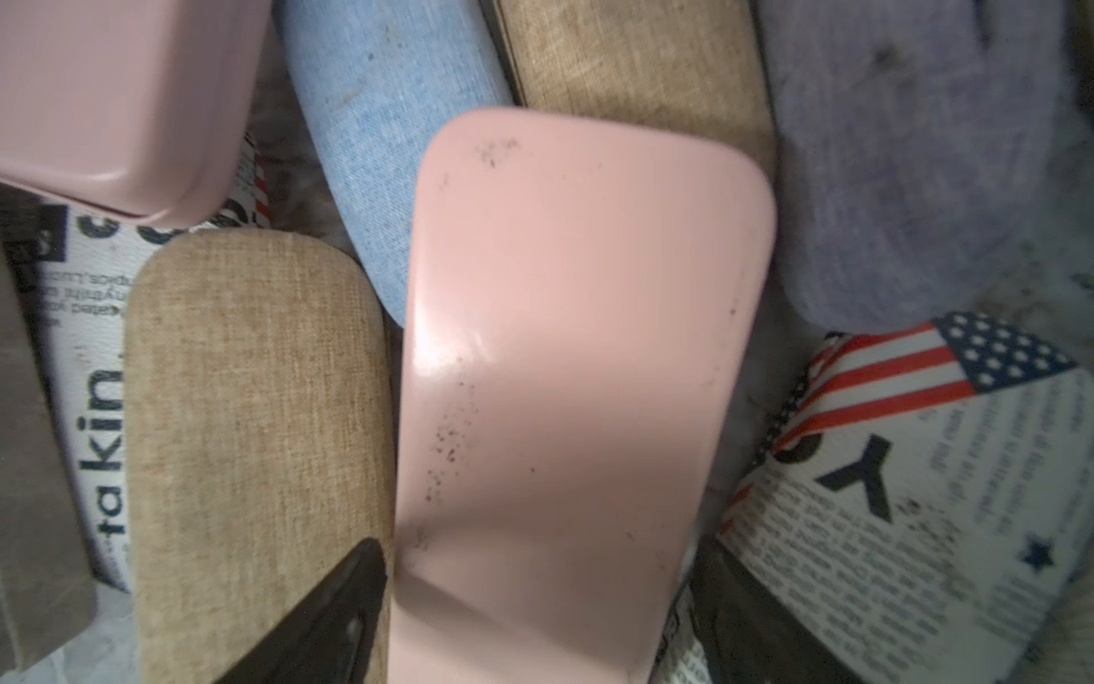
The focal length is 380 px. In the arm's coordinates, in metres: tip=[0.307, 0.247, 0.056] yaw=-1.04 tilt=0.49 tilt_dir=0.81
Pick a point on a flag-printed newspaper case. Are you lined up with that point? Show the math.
Flag-printed newspaper case: pixel (909, 518)
Spot straight below the gripper: (541, 559)
Gap right in the image: about 0.084 m
Gap up in the image: about 0.013 m
Image right, in the arm's axes = (cos(yaw), sin(yaw)) = (cos(-1.04), sin(-1.04)) = (0.506, -0.862)
Image up, in the arm's axes = (-sin(yaw), cos(yaw)) = (0.862, 0.506)
Move = gap right * image right + gap up * image up = 0.084 * (0.506, -0.862) + 0.013 * (0.862, 0.506) = (0.054, -0.066) m
New position = tip + move = (0.307, 0.247) + (0.054, -0.066) = (0.361, 0.181) m
Distance to move = sqrt(0.054^2 + (-0.066)^2) = 0.085 m
Lined up (within 0.02 m)? 0.085 >= 0.02, so no
